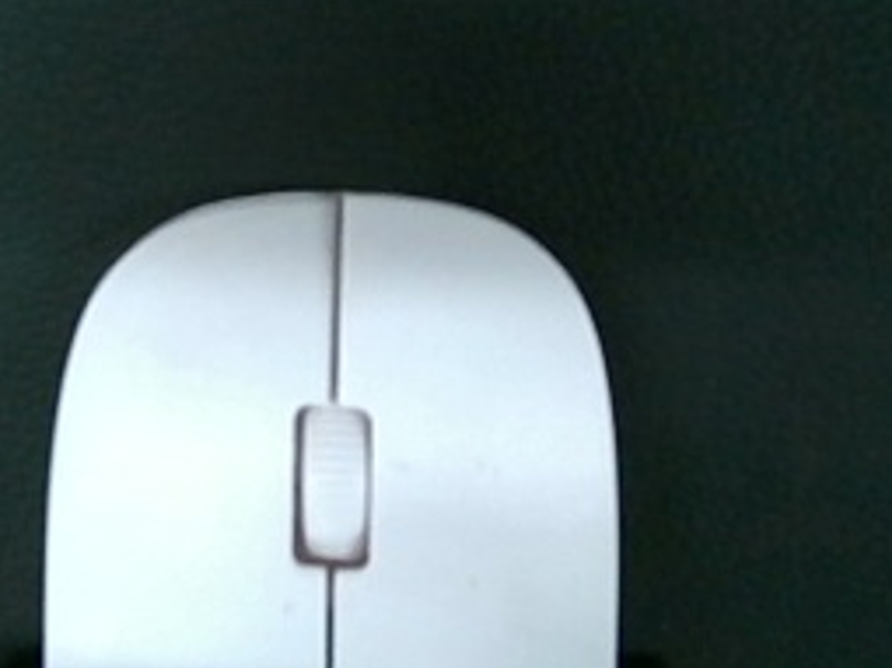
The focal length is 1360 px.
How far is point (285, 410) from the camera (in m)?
0.136
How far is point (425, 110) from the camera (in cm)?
14.5
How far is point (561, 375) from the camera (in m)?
0.138
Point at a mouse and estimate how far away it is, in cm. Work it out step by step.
Pixel: (334, 491)
Edge pixels: (43, 633), (617, 633)
Apparent size = 617 − 43 = 574 px
Physical size ≈ 5.8 cm
Distance = focal length × physical size ÷ apparent size = 1360 × 5.8 ÷ 574 = 13.7 cm
